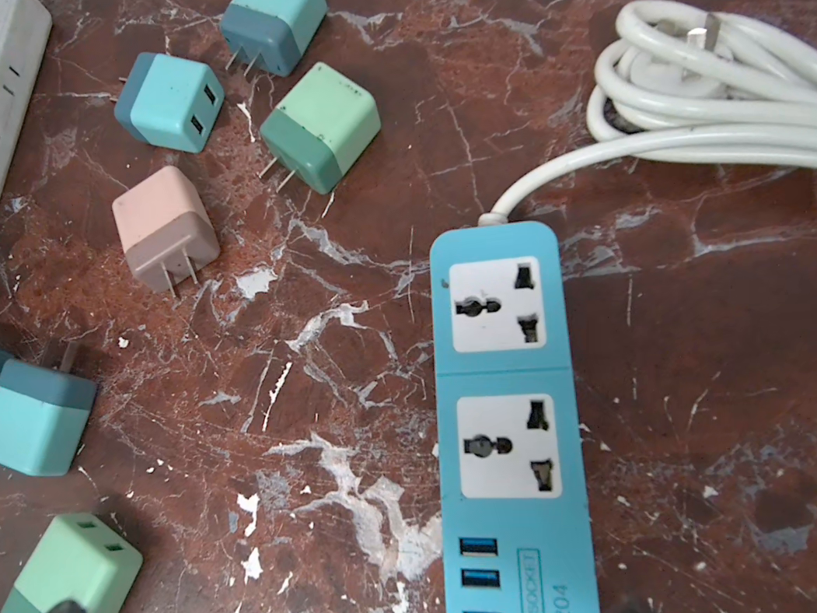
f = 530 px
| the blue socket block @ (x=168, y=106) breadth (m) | 0.050 |
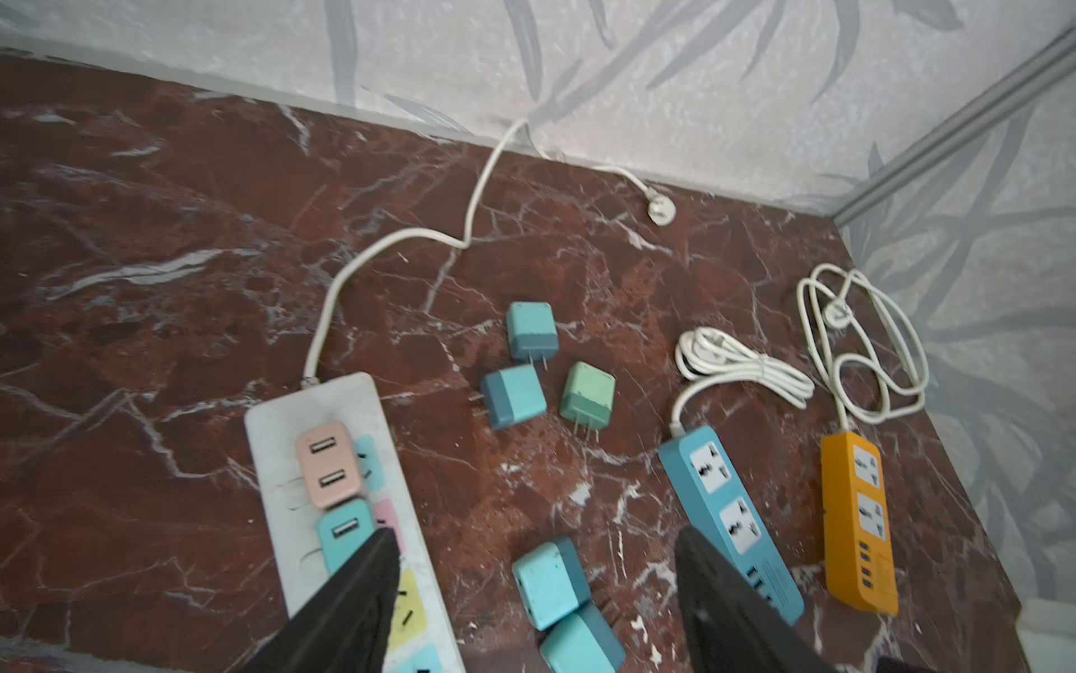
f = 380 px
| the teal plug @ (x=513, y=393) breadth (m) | 0.048 |
